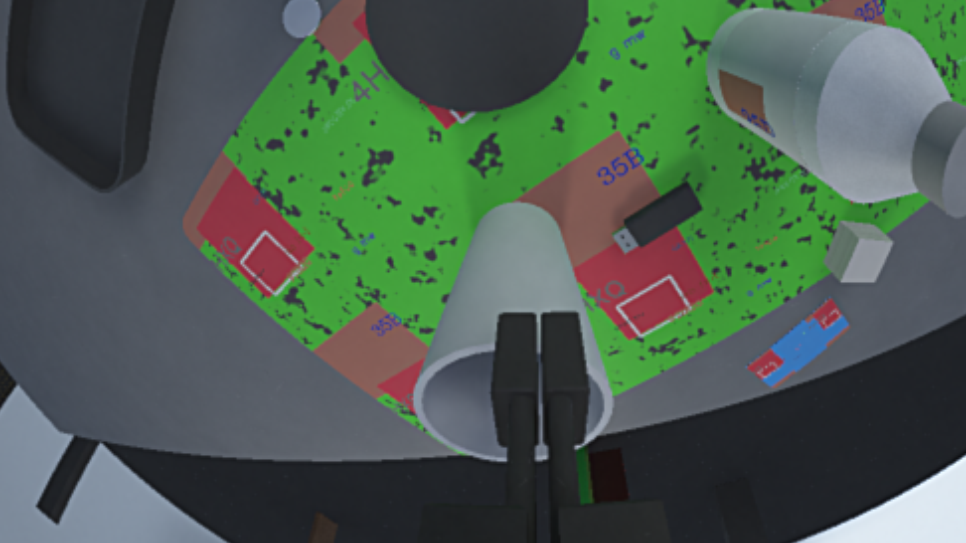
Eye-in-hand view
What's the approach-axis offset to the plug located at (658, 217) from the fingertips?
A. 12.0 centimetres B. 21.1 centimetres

A.

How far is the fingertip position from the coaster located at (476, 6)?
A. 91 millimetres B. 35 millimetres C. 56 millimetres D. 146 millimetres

D.

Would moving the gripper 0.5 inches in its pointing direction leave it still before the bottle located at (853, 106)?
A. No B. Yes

B.

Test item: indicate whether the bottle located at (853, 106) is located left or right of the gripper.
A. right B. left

A.

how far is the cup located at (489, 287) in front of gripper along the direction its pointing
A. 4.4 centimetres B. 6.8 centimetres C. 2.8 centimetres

A.

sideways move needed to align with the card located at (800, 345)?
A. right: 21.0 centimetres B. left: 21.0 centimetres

A.

